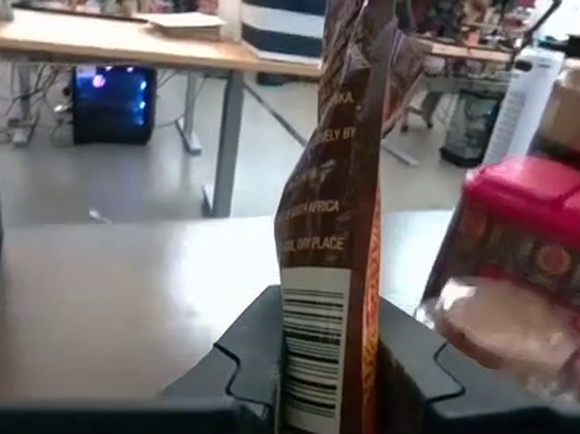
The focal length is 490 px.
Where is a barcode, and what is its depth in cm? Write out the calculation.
Position in the image: (314, 286)
Edge pixels: (315, 268), (315, 433)
Apparent span = 433 − 268 = 165 px
True span ≈ 2.5 cm
Distance = focal length × true span ÷ apparent span = 490 × 2.5 ÷ 165 = 7.4 cm
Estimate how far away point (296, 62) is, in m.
1.606
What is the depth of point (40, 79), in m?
3.188
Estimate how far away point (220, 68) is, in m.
1.569
